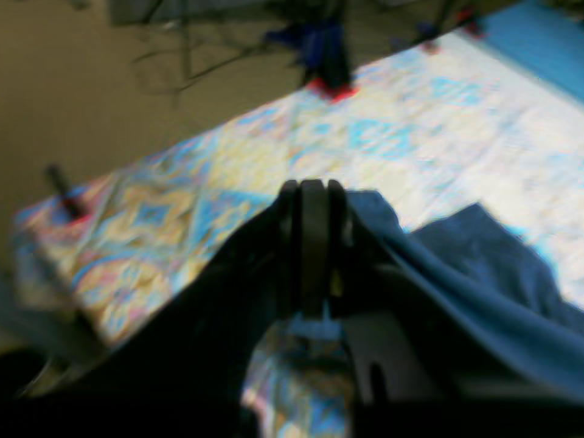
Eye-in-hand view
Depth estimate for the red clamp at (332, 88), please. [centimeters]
52.4cm
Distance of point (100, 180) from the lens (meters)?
0.364m
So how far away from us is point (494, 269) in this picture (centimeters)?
37.9cm
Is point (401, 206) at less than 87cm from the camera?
Yep
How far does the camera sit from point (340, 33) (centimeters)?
50.2cm
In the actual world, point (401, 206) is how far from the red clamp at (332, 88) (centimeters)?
23.0cm
